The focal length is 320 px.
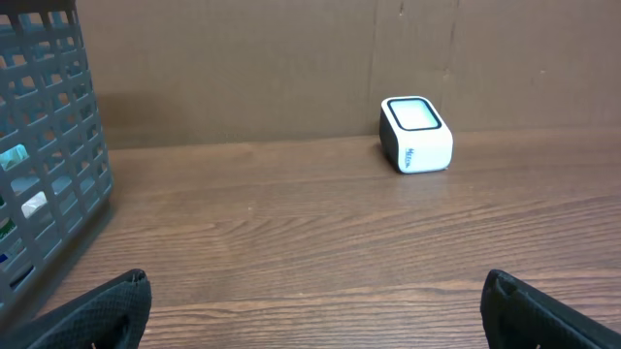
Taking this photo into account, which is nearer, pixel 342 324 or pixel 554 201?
pixel 342 324

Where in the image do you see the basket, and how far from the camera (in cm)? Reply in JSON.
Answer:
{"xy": [53, 145], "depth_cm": 28.7}

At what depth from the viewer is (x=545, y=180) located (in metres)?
0.47

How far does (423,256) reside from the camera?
33.9 centimetres

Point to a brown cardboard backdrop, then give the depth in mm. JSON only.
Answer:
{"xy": [243, 67], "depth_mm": 567}

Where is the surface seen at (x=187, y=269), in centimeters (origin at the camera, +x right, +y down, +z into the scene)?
(-13.1, 9.9, 33.1)

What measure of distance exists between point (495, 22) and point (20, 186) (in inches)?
27.49

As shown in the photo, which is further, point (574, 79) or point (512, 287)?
point (574, 79)

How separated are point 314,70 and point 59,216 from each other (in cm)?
43.8

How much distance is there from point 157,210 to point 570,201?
55.8 centimetres

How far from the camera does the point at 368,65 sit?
1.889 ft

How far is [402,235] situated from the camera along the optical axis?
371mm

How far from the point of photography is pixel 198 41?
1.777 ft

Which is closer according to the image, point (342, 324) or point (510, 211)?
point (342, 324)

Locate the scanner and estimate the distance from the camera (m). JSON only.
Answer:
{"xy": [415, 135], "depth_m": 0.476}

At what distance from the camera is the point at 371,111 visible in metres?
0.62

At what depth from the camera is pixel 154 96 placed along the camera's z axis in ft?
1.92

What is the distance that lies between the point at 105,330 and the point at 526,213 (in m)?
0.46

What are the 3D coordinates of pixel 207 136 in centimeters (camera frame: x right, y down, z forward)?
(-20.8, -7.9, 62.8)

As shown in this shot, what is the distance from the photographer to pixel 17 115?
0.813ft
